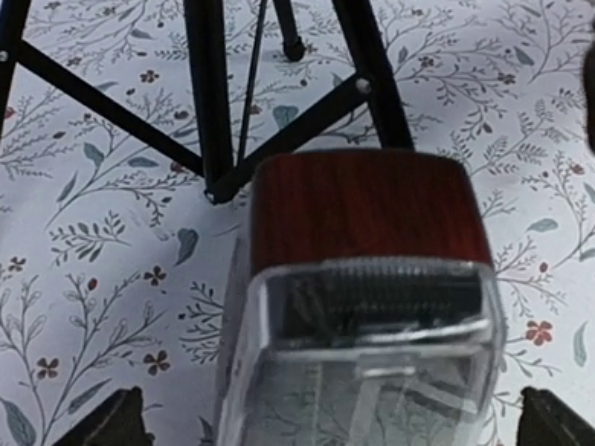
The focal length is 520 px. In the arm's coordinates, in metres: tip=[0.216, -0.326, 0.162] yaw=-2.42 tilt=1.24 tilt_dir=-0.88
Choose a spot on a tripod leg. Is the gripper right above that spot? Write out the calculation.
Tripod leg: at (296, 51)
Going straight down, the gripper lands at: (333, 421)
Error right in the image ~ -0.018 m
Error up in the image ~ 0.342 m
Image right, in the arm's axes = (cos(yaw), sin(yaw)) = (cos(-2.42), sin(-2.42)) = (-0.751, -0.661)
Image up, in the arm's axes = (-sin(yaw), cos(yaw)) = (0.661, -0.751)
Move = error right * image right + error up * image up = -0.018 * (-0.751, -0.661) + 0.342 * (0.661, -0.751) = (0.240, -0.245) m
Goal = tip + move = (0.216, -0.326) + (0.240, -0.245) = (0.456, -0.571) m
Distance to move = sqrt(0.240**2 + (-0.245)**2) = 0.343 m
Lined up (within 0.02 m)? 0.343 >= 0.02, so no
